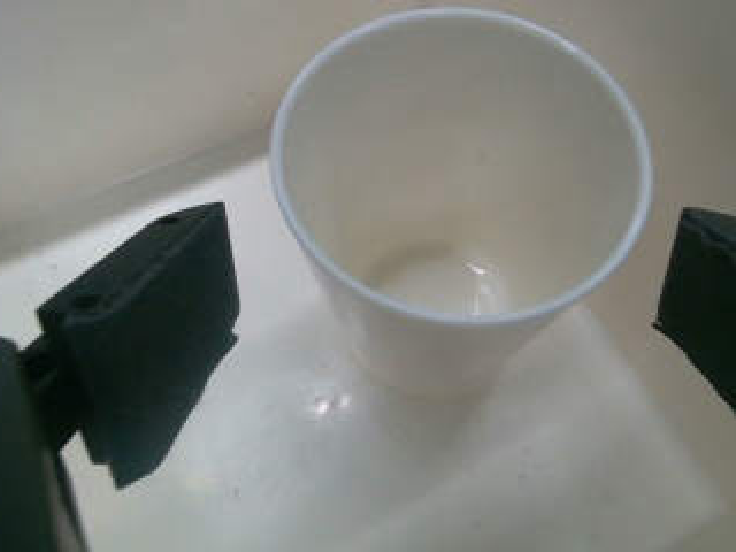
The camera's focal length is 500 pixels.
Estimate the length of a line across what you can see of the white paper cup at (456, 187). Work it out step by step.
Actual span ≈ 7.0 cm
Opposite edges: (310, 262), (626, 101)
Apparent span = √((626 - 310)² + (262 - 101)²) = 355 px
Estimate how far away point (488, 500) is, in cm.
16.4
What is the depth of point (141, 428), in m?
0.07
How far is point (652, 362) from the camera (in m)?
0.17
